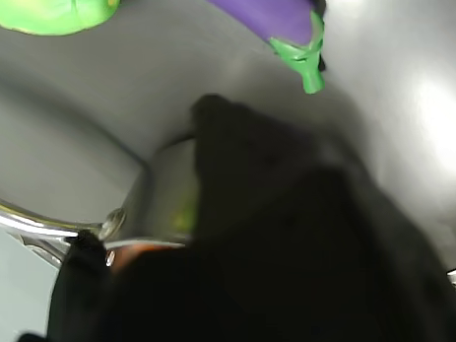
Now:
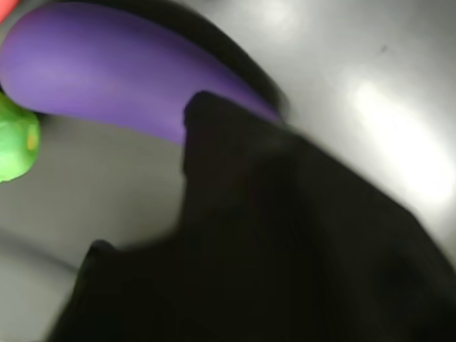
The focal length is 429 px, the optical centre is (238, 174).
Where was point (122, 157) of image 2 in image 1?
[183, 30]
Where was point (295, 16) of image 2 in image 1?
out of view
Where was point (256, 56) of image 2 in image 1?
out of view
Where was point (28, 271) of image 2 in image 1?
[74, 142]
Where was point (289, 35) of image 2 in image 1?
out of view
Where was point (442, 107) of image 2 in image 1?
out of view
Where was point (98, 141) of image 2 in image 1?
[166, 14]
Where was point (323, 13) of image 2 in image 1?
out of view
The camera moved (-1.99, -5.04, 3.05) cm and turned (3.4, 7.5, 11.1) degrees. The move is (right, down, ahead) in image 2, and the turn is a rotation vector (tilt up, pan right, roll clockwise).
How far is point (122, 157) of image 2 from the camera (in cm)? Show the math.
Same point in image 1: (183, 30)
Lens distortion: too large to triangulate
Estimated depth ≈ 20.1 cm
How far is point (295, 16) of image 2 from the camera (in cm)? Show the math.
Same point in image 1: out of view, so can't triangulate
Estimated depth ≈ 14.9 cm
